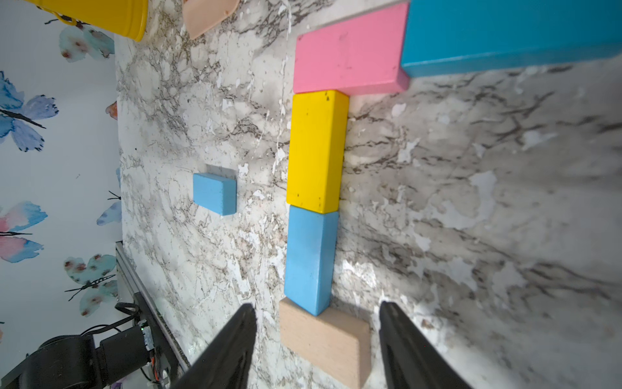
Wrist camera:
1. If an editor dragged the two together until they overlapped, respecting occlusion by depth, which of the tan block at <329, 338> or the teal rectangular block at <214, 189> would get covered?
the teal rectangular block
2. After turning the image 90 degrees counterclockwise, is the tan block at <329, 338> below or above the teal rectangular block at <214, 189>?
above
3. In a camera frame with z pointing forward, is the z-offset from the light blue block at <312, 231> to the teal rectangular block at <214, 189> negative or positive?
positive
